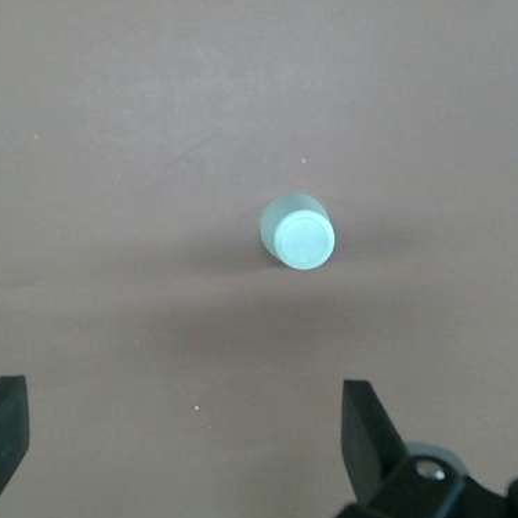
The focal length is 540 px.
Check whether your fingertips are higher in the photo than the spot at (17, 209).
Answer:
no
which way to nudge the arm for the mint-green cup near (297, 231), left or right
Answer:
right
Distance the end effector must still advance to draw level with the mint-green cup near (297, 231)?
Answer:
32.7 cm
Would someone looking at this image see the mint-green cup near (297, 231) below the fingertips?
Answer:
no
